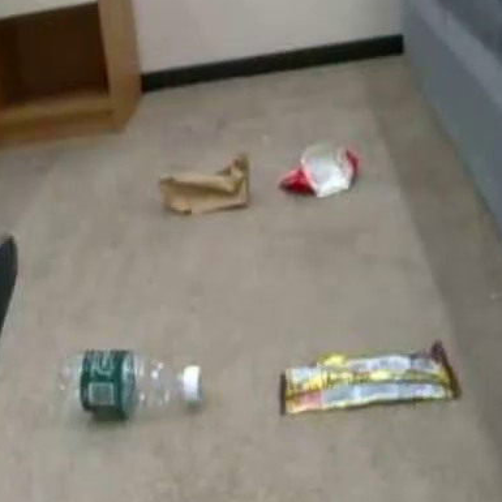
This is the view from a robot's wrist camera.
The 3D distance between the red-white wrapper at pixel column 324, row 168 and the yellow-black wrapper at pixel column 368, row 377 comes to 0.515 m.
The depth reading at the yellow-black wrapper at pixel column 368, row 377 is 0.784 m.
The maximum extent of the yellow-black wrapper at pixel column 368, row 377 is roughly 0.206 m.
